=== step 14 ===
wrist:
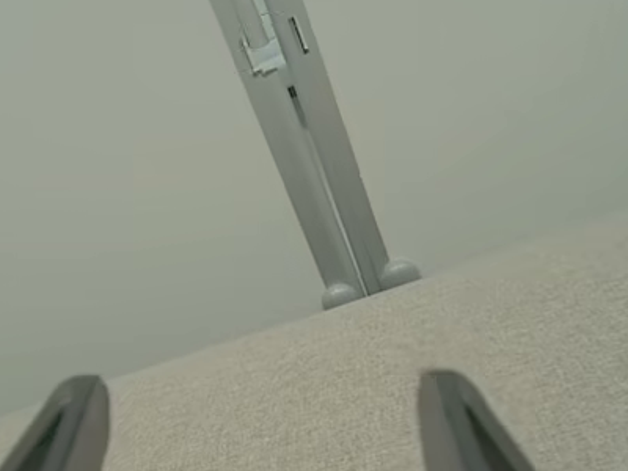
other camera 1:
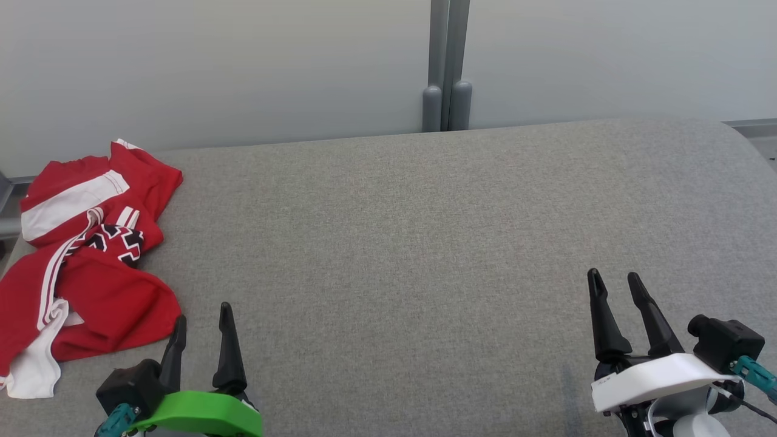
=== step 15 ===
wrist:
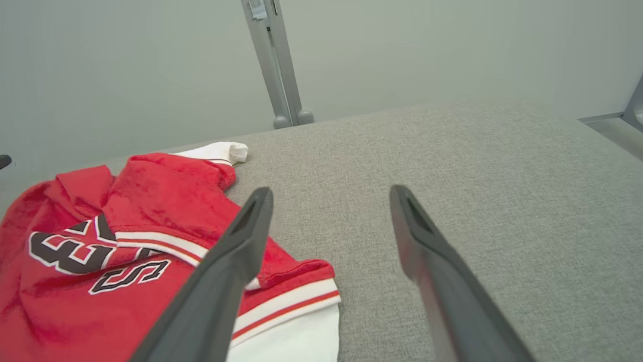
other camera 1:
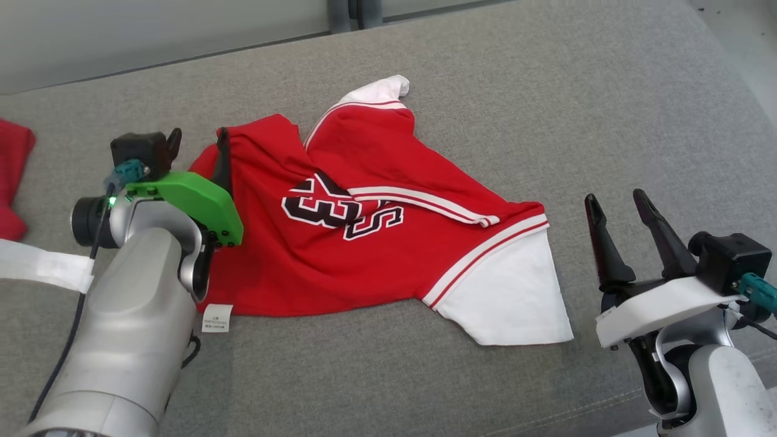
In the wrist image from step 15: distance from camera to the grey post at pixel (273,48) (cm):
66
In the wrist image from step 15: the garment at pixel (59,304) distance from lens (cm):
24
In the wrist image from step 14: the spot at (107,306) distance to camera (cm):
83
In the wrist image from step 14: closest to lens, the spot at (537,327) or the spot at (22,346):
spot at (537,327)
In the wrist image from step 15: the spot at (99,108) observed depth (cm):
70
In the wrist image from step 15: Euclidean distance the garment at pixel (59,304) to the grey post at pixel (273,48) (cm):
60
